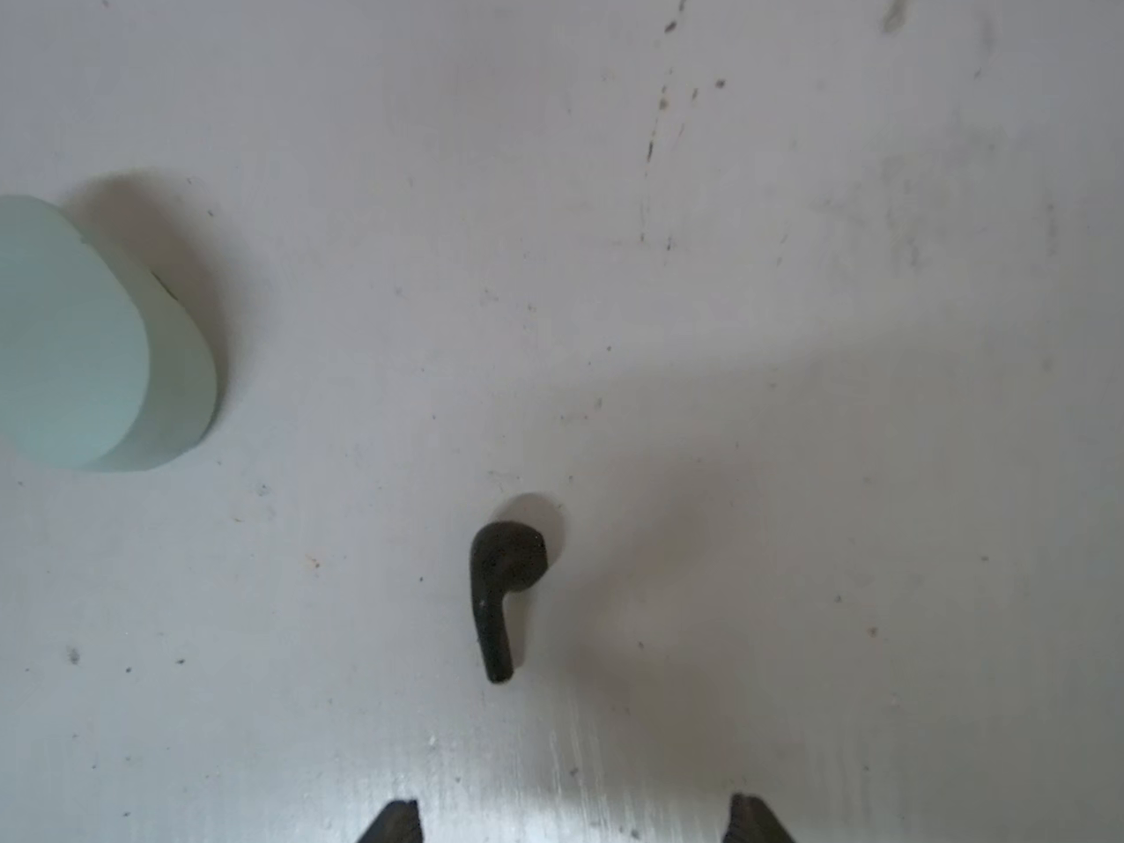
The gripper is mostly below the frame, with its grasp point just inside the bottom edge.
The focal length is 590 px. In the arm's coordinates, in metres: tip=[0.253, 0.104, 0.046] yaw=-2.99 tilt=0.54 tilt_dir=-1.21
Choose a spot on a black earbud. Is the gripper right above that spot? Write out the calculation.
Black earbud: pixel (507, 552)
Spot straight below the gripper: (586, 751)
Gap right in the image: about -0.015 m
Gap up in the image: about 0.041 m
Image right, in the arm's axes = (cos(yaw), sin(yaw)) = (cos(-2.99), sin(-2.99)) = (-0.989, -0.151)
Image up, in the arm's axes = (-sin(yaw), cos(yaw)) = (0.151, -0.989)
Move = gap right * image right + gap up * image up = -0.015 * (-0.989, -0.151) + 0.041 * (0.151, -0.989) = (0.021, -0.038) m
Target = tip + move = (0.253, 0.104) + (0.021, -0.038) = (0.274, 0.066) m
Length of the move = sqrt(0.021^2 + (-0.038)^2) = 0.043 m
Lined up (within 0.02 m)? 0.043 >= 0.02, so no
